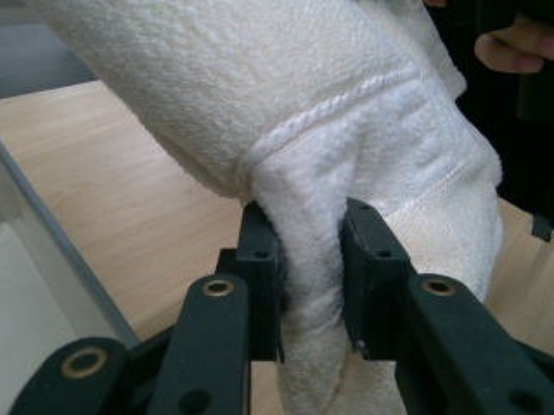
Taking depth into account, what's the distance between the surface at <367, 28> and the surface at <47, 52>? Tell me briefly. Just about 203.9 centimetres.
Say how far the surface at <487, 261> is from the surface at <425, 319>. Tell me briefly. Approximately 9.2 centimetres.
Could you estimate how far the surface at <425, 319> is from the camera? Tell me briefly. Somewhere near 6.3 centimetres.
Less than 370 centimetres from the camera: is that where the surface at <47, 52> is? Yes
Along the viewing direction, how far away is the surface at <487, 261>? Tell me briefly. Approximately 13.9 centimetres.
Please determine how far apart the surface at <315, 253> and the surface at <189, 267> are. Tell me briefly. roughly 23.6 centimetres
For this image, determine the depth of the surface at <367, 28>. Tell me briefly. Close to 10.0 centimetres.
